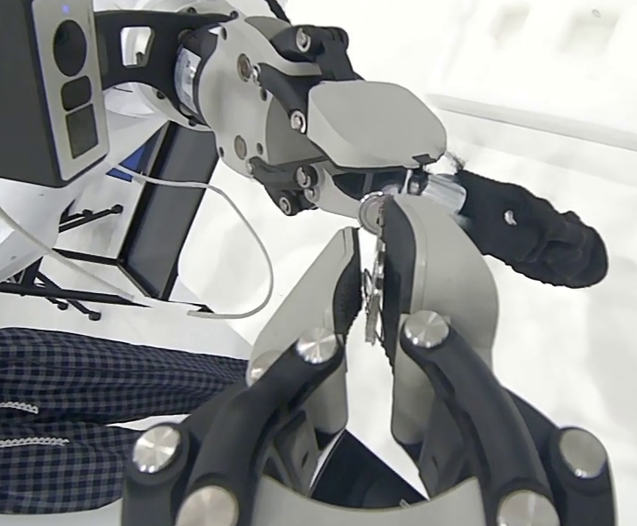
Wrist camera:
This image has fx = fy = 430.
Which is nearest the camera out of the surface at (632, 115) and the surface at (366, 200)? Looking at the surface at (632, 115) and the surface at (366, 200), what sits nearer the lens is the surface at (366, 200).
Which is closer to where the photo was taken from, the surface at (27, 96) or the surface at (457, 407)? In this photo, of the surface at (27, 96) and the surface at (457, 407), the one closer to the camera is the surface at (457, 407).
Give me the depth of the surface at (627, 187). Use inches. The surface at (627, 187) lies at roughly 14.4 inches from the camera.
